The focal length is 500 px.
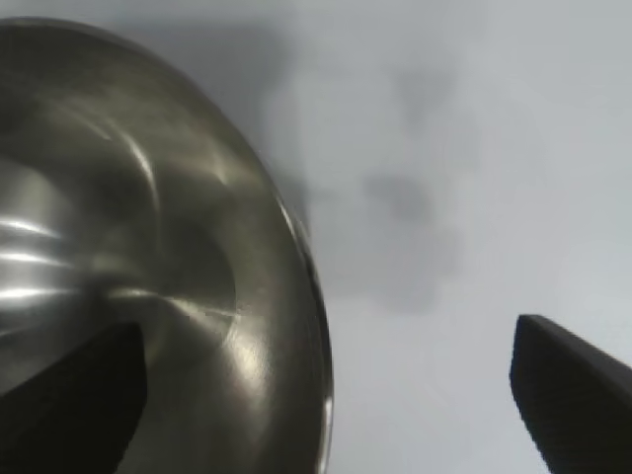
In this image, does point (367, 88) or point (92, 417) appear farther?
point (367, 88)

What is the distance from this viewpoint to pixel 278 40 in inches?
8.62

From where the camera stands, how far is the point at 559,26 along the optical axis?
19.6 centimetres

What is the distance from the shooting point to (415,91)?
0.678ft

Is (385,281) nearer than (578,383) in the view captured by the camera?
No

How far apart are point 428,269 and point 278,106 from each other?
0.306 ft

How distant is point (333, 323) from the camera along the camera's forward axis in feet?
0.70

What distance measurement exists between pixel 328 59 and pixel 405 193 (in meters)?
0.07

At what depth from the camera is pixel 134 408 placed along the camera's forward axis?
11.5 centimetres

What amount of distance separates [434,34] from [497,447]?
0.17 metres

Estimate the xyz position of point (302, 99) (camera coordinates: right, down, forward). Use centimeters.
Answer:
(-0.7, -5.4, 21.6)

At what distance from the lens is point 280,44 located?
21.9cm

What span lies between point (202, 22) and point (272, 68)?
0.128 feet

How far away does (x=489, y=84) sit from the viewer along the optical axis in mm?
201

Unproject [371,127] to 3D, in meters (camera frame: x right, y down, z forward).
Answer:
(0.022, -0.041, 0.210)

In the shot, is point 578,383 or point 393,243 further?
point 393,243

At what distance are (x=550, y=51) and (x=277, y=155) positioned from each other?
0.12 m

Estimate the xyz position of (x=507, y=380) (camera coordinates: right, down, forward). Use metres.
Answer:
(0.073, 0.060, 0.198)

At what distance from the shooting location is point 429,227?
0.20 metres

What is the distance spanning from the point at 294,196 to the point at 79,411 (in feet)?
0.45

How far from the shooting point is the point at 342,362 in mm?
211
